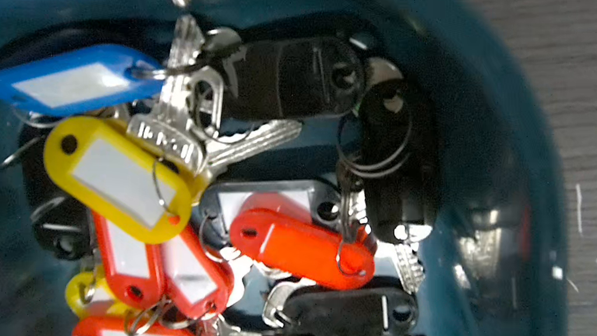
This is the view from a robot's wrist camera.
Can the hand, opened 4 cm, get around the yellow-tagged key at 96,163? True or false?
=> true
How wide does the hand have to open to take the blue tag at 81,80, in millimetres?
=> 16
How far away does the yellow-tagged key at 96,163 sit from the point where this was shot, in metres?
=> 0.114
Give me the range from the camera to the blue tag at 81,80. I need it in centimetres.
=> 10.4
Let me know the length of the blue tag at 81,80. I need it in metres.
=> 0.044
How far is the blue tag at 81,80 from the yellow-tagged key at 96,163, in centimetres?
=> 2.3
